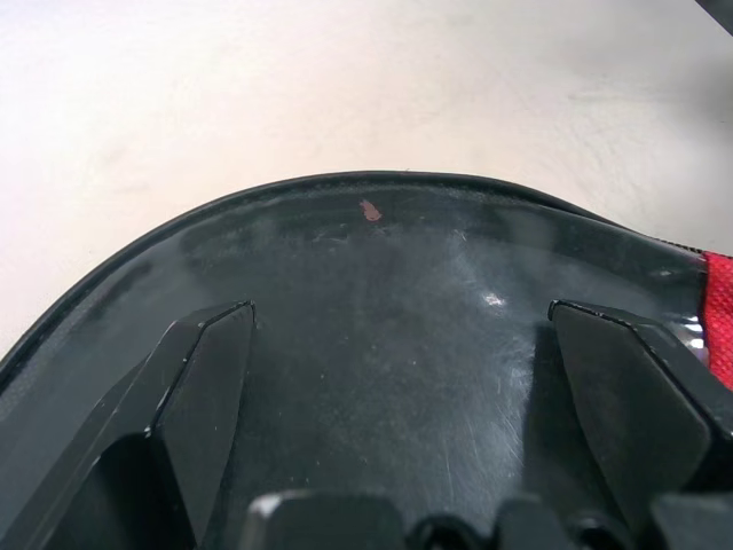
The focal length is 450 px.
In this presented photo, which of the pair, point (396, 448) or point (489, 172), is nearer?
point (396, 448)

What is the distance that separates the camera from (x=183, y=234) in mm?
125

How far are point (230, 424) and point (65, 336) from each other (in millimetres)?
54

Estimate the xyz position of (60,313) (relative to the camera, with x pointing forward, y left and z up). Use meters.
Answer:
(0.113, 0.078, -0.009)

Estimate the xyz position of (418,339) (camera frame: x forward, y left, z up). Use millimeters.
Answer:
(106, -12, -15)

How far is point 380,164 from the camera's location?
15.6 cm

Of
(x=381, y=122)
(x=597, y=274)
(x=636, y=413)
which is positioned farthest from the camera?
(x=381, y=122)

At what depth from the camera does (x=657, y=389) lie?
6.7cm

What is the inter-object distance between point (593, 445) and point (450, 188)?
0.074m

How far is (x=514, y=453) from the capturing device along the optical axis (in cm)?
9.1

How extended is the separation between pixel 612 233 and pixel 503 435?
59 millimetres

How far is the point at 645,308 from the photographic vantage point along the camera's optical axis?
0.107m

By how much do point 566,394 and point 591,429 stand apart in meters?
0.013

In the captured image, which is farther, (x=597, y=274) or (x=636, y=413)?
(x=597, y=274)

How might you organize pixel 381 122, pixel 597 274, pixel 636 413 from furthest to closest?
1. pixel 381 122
2. pixel 597 274
3. pixel 636 413

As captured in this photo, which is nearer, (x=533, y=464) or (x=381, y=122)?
(x=533, y=464)

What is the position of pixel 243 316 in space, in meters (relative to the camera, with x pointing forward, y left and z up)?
(0.098, 0.027, -0.009)

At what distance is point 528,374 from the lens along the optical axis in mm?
100

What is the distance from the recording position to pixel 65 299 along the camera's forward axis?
0.384ft

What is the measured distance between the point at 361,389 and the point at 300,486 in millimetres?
23

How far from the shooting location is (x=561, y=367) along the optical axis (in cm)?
10.1

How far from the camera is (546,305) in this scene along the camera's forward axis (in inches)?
4.34
